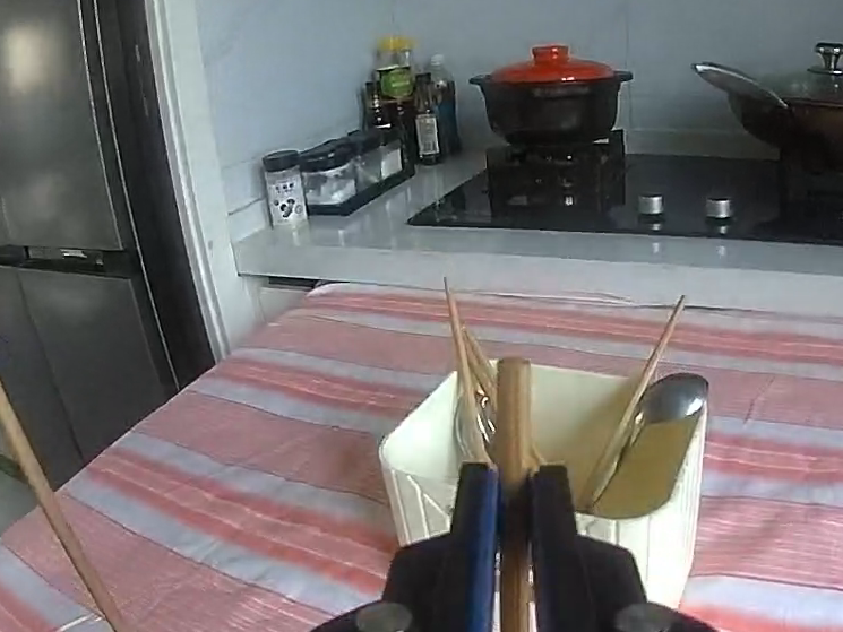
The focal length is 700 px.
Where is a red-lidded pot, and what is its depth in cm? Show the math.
Pixel: (556, 96)
Edges: (485, 100), (619, 89)
Size in pixels = √((619 − 485)² + (100 − 89)²) = 134 px
Physical size ≈ 20.1 cm
Depth = focal length × physical size / size in pixels = 700 × 20.1 / 134 = 105.0 cm
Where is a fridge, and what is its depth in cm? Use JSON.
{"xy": [9, 29], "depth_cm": 90.2}
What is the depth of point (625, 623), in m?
0.084
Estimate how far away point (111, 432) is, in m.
1.196
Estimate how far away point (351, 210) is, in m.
1.045
